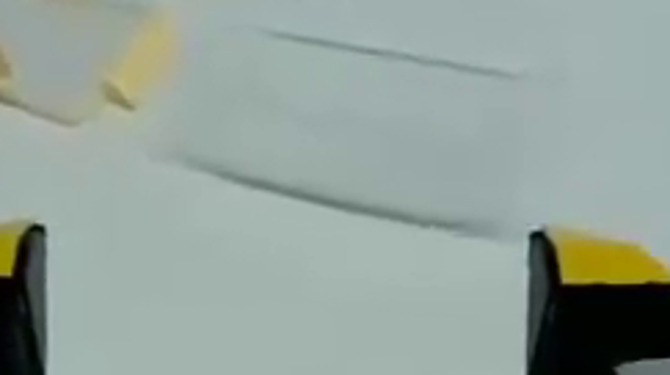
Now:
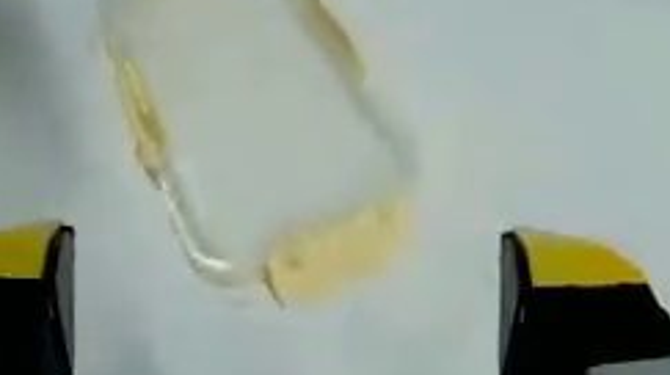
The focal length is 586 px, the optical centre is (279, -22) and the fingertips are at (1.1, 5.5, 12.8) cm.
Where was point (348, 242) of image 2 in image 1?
[141, 55]
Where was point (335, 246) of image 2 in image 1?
[135, 61]
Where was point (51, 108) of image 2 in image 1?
out of view
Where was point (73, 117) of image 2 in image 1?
out of view
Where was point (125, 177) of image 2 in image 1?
out of view
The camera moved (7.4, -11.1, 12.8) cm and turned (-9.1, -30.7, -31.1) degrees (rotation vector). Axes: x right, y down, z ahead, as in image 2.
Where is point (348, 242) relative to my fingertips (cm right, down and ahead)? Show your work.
In image 1: (141, 55)
Lens distortion: too large to triangulate
Depth ≈ 21.7 cm
Right of the camera ≈ 2.8 cm
Down from the camera ≈ 10.6 cm
From the fingertips = (right, down, depth) − fingertips = (2.8, 10.6, 21.7) − (1.1, 5.5, 12.8) = (1.7, 5.1, 8.9) cm
Would closing now pinch that exact spot? no
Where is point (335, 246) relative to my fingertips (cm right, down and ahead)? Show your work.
In image 1: (135, 61)
Lens distortion: too large to triangulate
Depth ≈ 21.5 cm
Right of the camera ≈ 2.2 cm
Down from the camera ≈ 10.7 cm
From the fingertips = (right, down, depth) − fingertips = (2.2, 10.7, 21.5) − (1.1, 5.5, 12.8) = (1.1, 5.2, 8.7) cm
Would closing now pinch that exact spot? no
